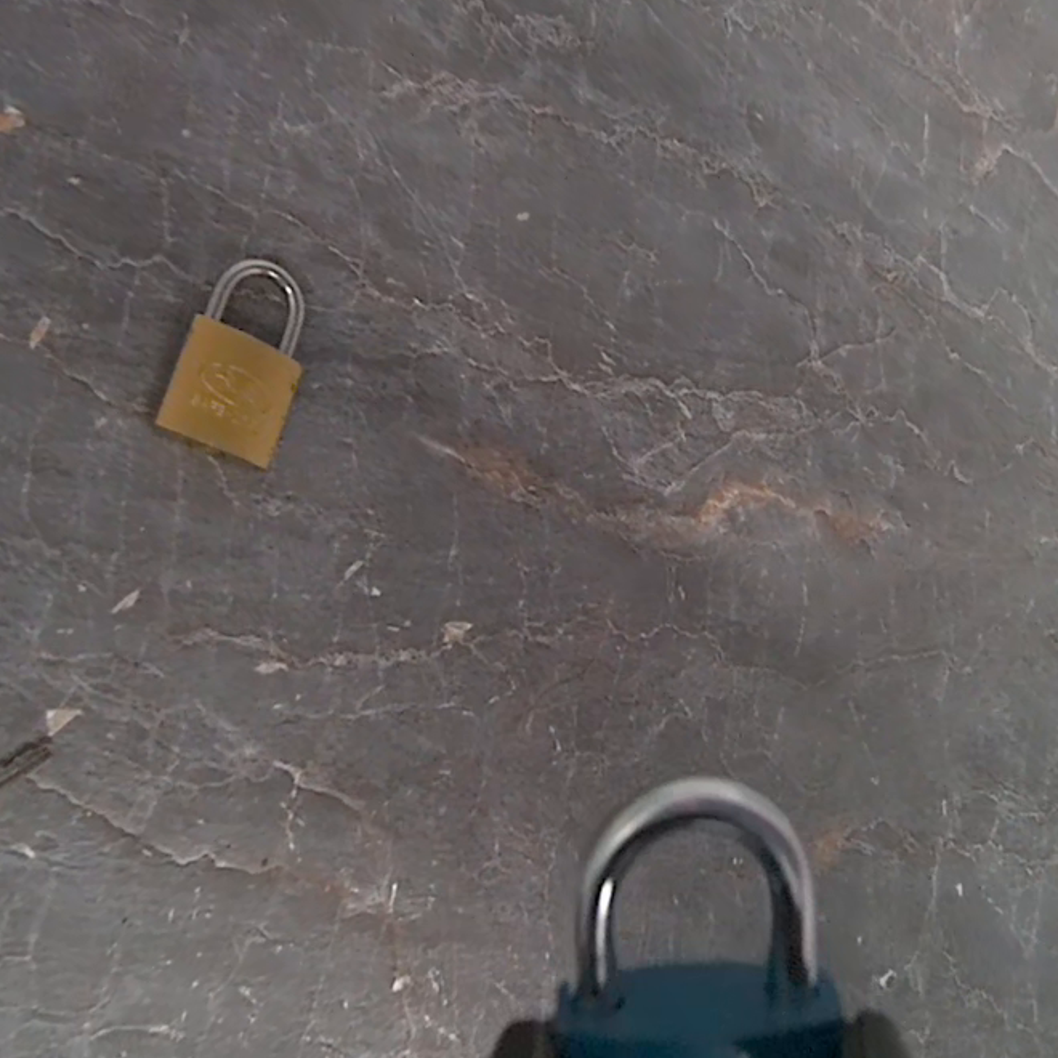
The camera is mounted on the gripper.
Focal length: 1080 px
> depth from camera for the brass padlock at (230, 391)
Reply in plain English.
About 230 millimeters.
